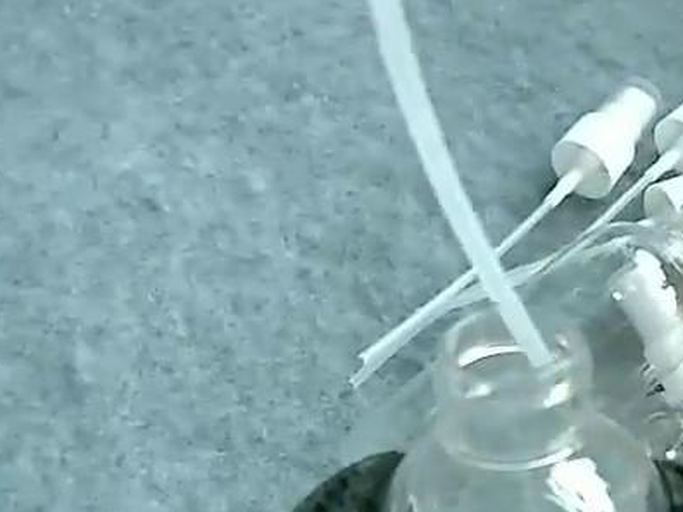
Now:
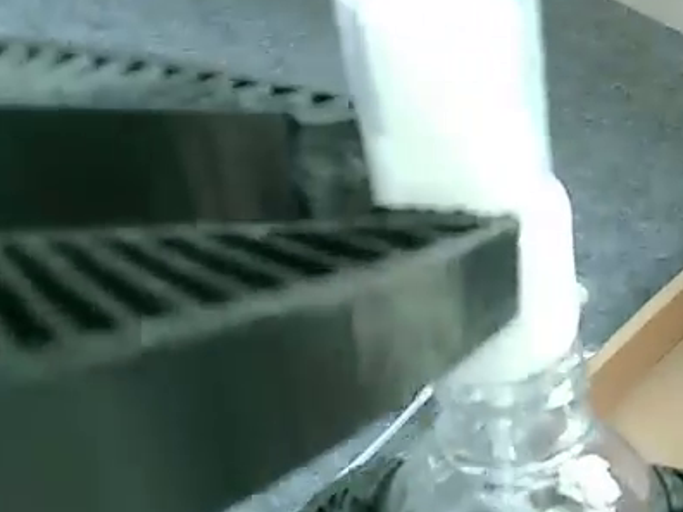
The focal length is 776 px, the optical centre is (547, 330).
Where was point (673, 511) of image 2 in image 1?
on the gripper
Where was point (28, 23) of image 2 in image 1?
out of view
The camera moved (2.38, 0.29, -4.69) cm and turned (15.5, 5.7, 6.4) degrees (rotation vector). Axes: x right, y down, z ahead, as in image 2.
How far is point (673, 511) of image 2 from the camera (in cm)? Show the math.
Match in image 1: it moves with the camera, so can't triangulate
Estimated depth ≈ 11.3 cm
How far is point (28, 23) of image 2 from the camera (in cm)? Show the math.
Match in image 1: out of view, so can't triangulate
Estimated depth ≈ 45.7 cm
